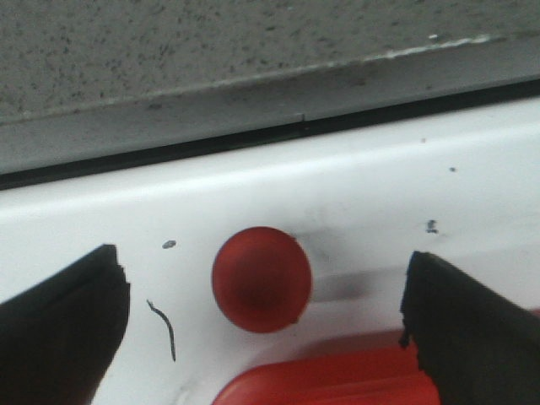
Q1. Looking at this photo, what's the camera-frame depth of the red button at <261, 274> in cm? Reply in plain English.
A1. It's about 15.8 cm away.

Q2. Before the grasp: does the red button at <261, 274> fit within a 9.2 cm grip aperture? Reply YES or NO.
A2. YES

